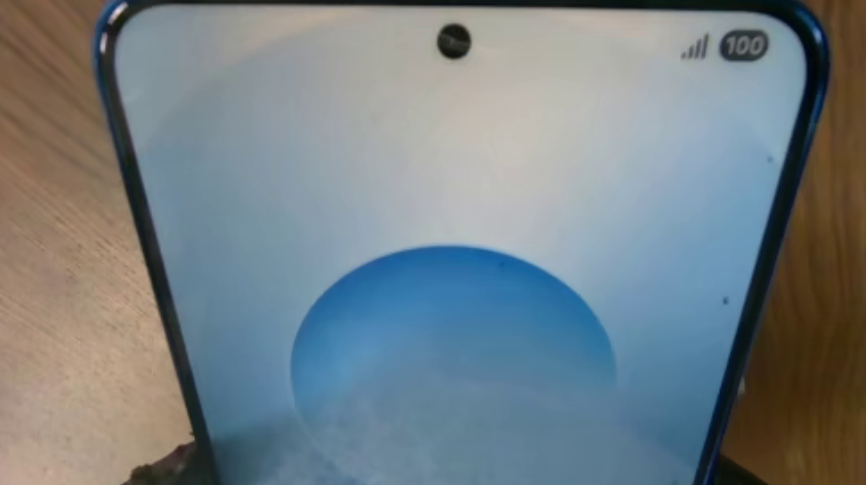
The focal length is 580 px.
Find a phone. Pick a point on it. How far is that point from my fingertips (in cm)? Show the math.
Where the fingertips would meet: at (461, 478), depth ≈ 9.5 cm
Phone: at (463, 173), depth ≈ 6.4 cm
Ahead = object depth - fingertip depth = 6.4 - 9.5 = -3.1 cm
Right of the fingertips ≈ 0.1 cm
Down from the fingertips ≈ -4.5 cm
Distance = √(ahead² + right² + down²) = √((-3.1)² + 0.1² + (-4.5)²) = 5.5 cm
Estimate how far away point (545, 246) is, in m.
0.068
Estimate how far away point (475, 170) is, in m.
0.064
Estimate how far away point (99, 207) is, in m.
0.163
